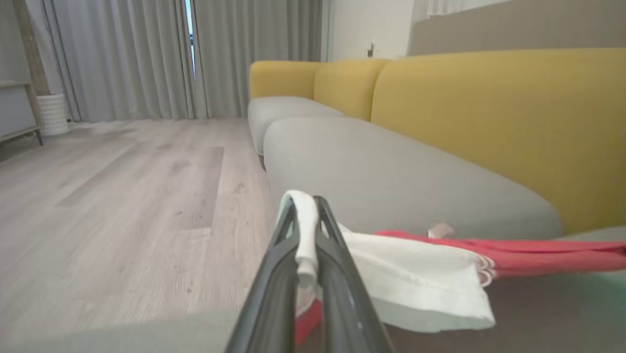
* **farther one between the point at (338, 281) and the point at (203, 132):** the point at (203, 132)
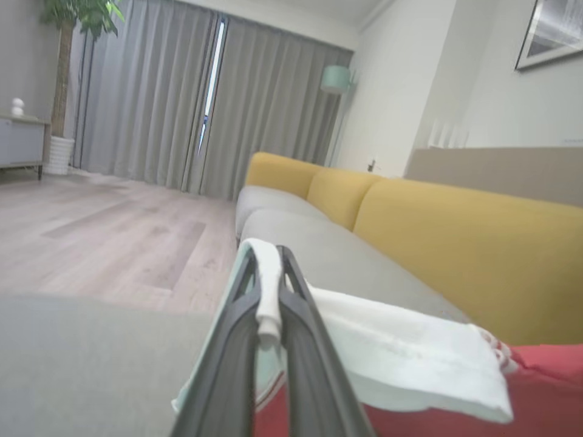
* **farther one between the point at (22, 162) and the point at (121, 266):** the point at (22, 162)
